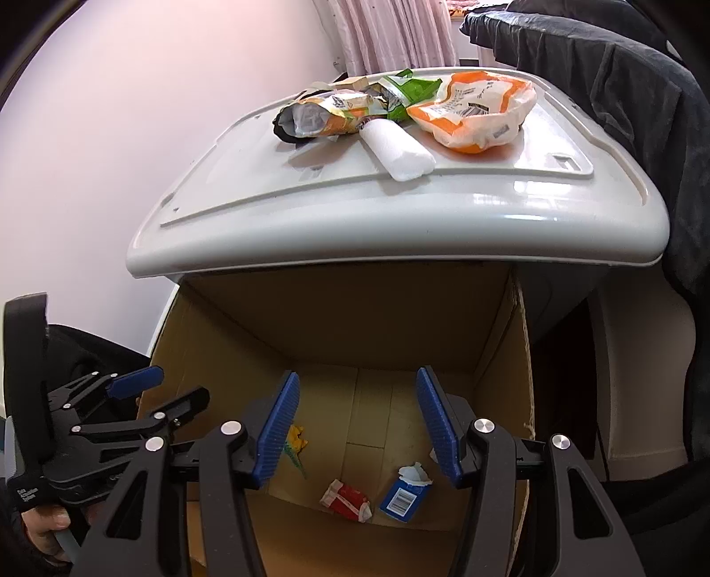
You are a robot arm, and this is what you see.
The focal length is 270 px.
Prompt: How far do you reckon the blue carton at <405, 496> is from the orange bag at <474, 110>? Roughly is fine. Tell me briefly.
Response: Looks like 18 inches.

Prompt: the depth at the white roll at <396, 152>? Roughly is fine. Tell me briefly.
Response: Around 7 inches.

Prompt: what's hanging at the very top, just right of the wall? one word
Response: Curtain

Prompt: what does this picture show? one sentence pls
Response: A wrist or handheld gripper view of an open cardboard box with some litter in it, below a white surface with more wrappers on top.

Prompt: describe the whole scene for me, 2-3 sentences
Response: A white surface holds some crumpled packaging and a white cylindrical item, with a cardboard box open below it. Inside the box are a few small pieces of packaging, including a red one and a blue one. Black gripper jaws with blue pads reach in from the bottom, and a hand is visible at the lower left.

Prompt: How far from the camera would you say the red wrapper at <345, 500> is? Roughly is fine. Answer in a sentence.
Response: I'd estimate 14 inches.

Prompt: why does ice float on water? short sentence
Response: Ice is less dense than liquid water because its molecules spread out as it freezes.

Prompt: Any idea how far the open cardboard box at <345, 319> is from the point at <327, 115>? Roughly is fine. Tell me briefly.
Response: Straight line: 8 inches.

